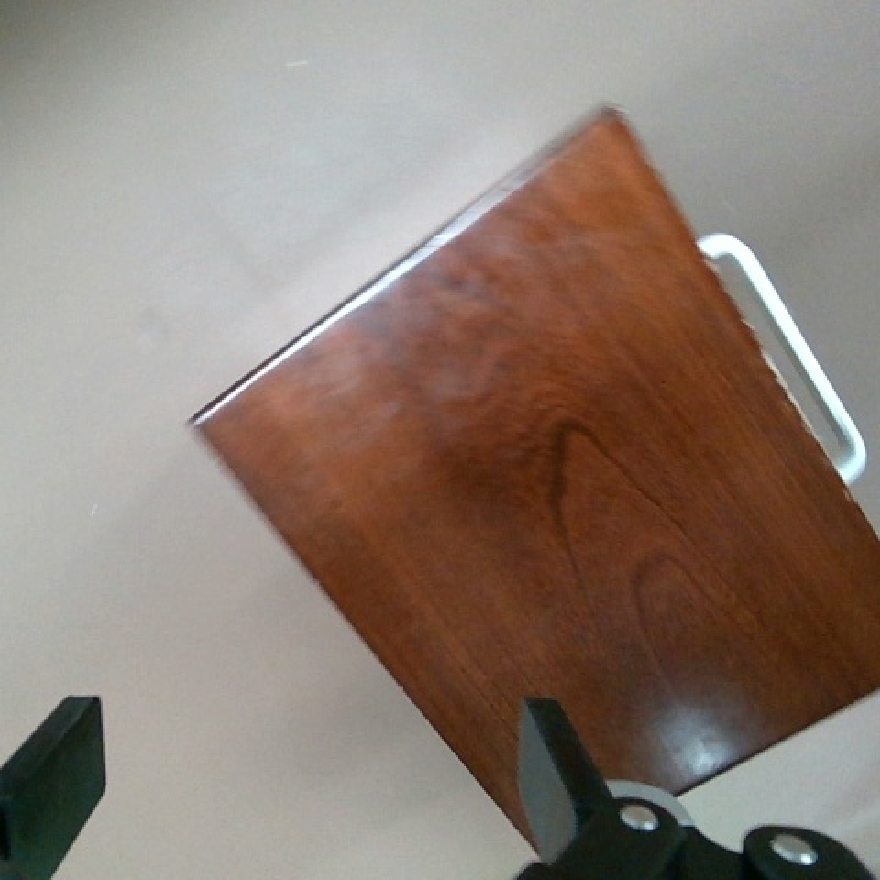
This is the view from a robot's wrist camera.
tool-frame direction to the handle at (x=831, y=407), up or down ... Up.
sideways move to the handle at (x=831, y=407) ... Right 28.1 centimetres.
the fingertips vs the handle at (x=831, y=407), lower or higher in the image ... Lower.
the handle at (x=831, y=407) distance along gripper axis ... 24.6 centimetres.
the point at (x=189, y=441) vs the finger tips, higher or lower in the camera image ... Higher.
